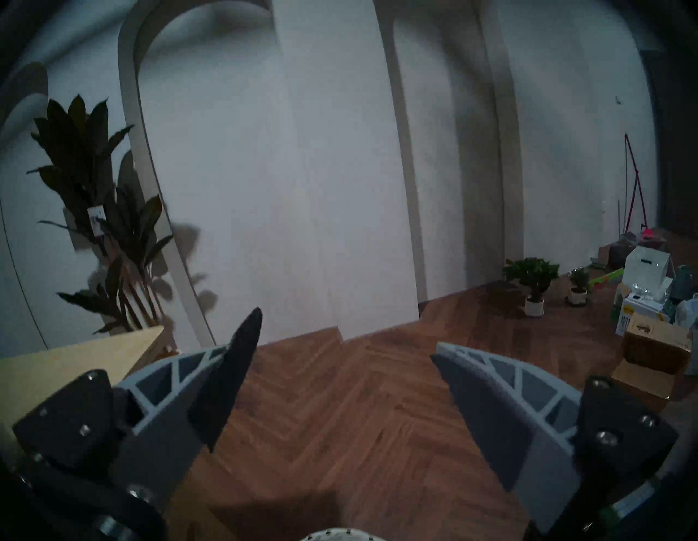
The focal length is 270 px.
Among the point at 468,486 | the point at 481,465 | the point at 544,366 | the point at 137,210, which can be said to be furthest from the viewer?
the point at 137,210

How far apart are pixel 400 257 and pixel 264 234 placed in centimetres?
79.5

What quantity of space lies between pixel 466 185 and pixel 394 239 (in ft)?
2.197

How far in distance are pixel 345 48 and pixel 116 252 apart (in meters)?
1.471

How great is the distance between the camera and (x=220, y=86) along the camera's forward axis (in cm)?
125.4

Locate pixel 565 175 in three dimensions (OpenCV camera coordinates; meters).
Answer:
(1.511, -0.654, 1.588)

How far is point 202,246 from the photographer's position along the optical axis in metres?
1.475

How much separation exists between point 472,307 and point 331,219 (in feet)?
3.445

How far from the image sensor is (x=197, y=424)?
7.7 cm

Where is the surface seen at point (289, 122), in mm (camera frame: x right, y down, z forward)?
(-300, -805, 1375)

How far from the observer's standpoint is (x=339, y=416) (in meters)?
1.067

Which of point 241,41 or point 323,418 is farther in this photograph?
point 241,41

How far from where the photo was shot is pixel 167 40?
43.70 inches

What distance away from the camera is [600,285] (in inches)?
52.83

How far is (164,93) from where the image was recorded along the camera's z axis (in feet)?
3.938

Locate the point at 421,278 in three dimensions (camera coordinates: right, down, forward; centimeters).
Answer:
(51.9, 5.2, 179.4)

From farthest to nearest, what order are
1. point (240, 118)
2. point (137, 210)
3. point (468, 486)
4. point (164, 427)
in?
point (240, 118) → point (137, 210) → point (468, 486) → point (164, 427)

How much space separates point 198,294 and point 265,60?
1.376 m

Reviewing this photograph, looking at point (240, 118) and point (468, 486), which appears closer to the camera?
point (468, 486)

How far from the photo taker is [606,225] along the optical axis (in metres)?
2.065

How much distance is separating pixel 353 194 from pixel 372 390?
0.956 meters

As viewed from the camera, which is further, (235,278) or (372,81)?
(235,278)

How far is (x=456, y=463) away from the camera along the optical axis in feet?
2.566
